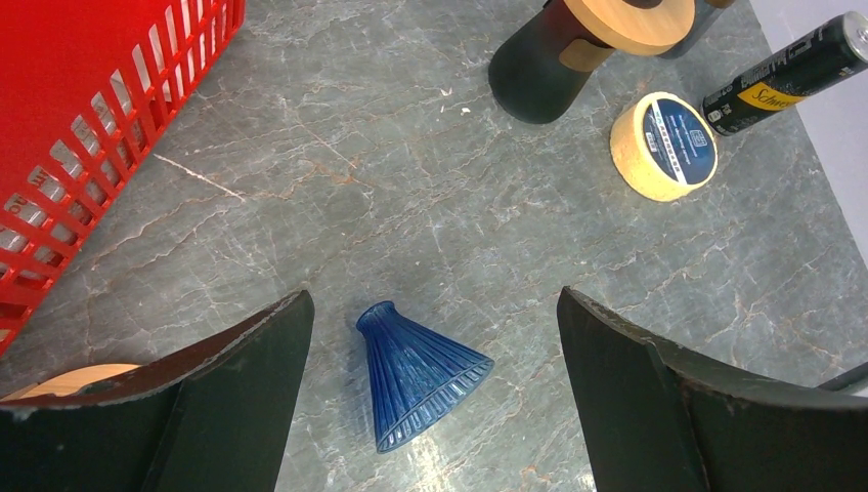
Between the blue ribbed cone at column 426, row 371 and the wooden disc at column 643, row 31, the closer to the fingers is the blue ribbed cone.
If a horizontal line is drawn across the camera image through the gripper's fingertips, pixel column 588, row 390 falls below it.
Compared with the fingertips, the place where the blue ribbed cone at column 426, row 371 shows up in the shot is lower.
